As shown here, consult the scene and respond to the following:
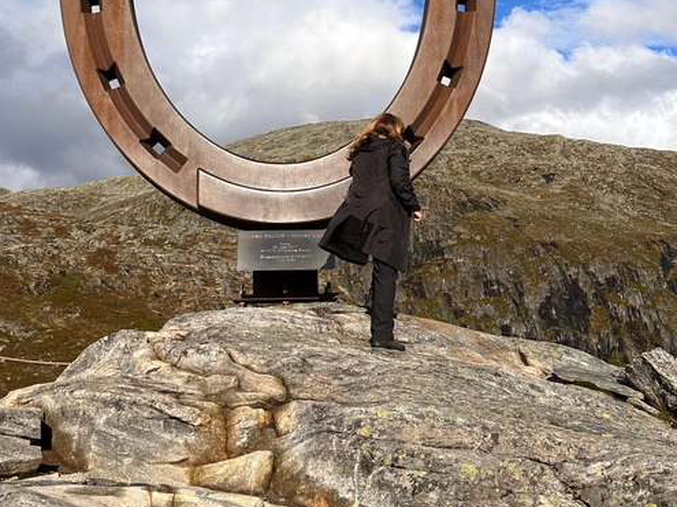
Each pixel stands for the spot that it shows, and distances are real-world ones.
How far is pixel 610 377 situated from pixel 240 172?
8.59 meters

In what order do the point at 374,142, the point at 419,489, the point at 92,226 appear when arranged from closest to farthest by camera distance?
the point at 419,489 → the point at 374,142 → the point at 92,226

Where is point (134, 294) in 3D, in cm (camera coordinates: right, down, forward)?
(-1283, 259, 4479)

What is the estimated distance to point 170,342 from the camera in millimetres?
11119

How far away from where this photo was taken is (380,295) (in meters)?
10.9

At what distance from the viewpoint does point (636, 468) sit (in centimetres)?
707

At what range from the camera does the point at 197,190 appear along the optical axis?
15.5m

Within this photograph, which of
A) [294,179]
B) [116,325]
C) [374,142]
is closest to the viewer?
[374,142]

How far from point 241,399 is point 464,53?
1028 centimetres

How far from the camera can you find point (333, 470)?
23.8 ft

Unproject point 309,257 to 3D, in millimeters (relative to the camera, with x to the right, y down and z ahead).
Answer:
(-628, 93, 15547)

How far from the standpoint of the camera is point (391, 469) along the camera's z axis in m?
7.14

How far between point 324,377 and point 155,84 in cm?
896

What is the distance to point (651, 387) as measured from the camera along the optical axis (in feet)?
40.7

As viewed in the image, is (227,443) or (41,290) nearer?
(227,443)

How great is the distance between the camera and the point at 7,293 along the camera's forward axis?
42.0 m

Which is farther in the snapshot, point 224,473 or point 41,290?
point 41,290

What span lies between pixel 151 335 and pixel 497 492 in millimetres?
6748

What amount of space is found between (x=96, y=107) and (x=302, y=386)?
362 inches

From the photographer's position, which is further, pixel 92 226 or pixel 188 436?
pixel 92 226

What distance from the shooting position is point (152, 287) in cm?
4572

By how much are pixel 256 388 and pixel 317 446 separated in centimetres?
179

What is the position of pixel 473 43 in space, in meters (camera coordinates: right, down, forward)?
(2.98, -4.63, 15.89)
